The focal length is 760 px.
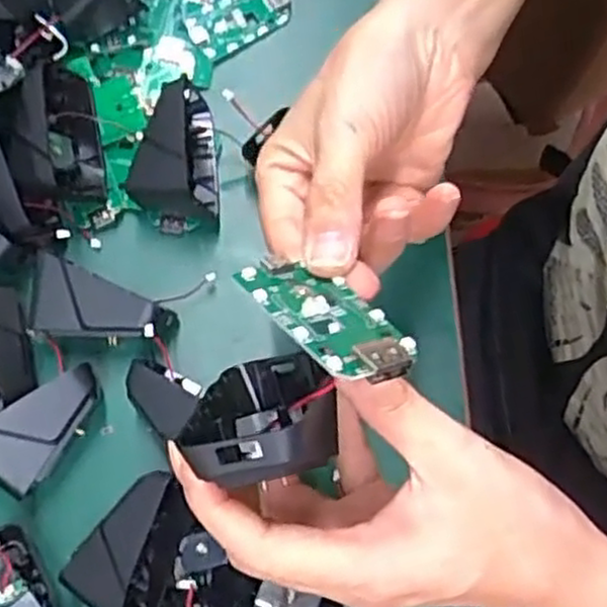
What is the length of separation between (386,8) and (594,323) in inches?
6.52

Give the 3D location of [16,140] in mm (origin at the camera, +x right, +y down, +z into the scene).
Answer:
(-146, -83, 393)

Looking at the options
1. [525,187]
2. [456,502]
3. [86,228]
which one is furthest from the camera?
[525,187]

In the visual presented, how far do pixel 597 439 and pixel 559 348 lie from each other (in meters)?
0.05

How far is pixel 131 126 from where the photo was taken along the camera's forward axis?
0.42 m

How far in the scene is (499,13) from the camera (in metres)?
0.31

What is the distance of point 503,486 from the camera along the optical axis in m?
0.24

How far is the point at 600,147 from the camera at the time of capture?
0.32 m

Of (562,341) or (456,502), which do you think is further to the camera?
(562,341)

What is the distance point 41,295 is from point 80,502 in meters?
0.11

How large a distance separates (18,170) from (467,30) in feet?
0.76

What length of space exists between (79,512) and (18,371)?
0.08m

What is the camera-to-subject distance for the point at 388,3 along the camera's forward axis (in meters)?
0.28

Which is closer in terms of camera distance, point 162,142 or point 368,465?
point 368,465

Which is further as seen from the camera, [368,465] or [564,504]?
[368,465]

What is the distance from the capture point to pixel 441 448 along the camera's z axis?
241 millimetres

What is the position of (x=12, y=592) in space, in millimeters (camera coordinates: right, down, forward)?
(-133, 132, 349)

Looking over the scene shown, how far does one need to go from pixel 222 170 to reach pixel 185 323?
0.09m

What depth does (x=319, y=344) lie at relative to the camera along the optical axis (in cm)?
20.7

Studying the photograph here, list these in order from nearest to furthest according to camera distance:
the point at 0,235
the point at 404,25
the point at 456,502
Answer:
the point at 456,502 → the point at 404,25 → the point at 0,235

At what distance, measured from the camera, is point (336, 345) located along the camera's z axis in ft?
0.68

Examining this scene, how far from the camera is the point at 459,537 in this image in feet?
0.77

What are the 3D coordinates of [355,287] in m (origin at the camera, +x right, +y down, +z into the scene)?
(0.016, -0.005, 0.237)
